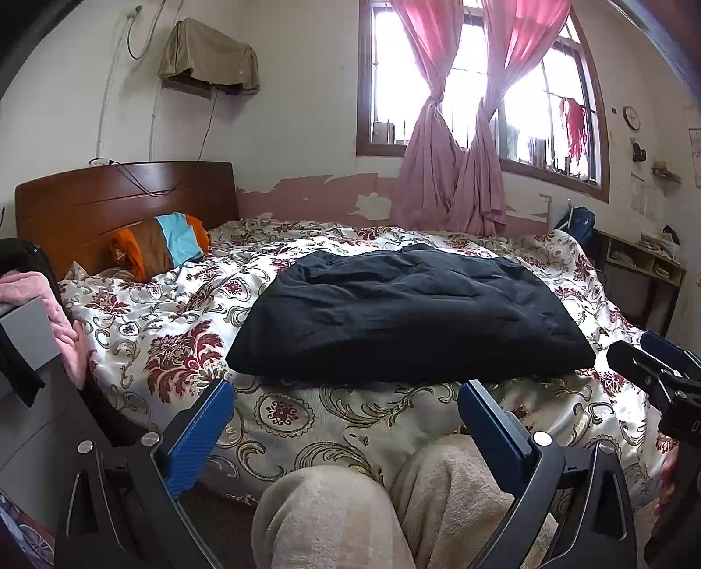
Can you measure pixel column 348, row 189 to pixel column 508, row 438 in centimeters? Digits only.
166.5
the depth at pixel column 508, row 438 in centimeters? Digits only.
6.8
What depth would a depth sensor at the camera report for pixel column 350, row 527 in centimeters? Digits only.
14.7
Camera distance of pixel column 284, row 532 in centimeters? Digits only.
14.9
How far is pixel column 433, row 281 from where the picture was taken in centimeters? Digits only.
36.4
Pixel column 442, row 129 and pixel column 348, row 189: which of them is farther from the lens?
pixel column 348, row 189
Find out if pixel column 552, row 190 is farther than 200 cm from the camera
no
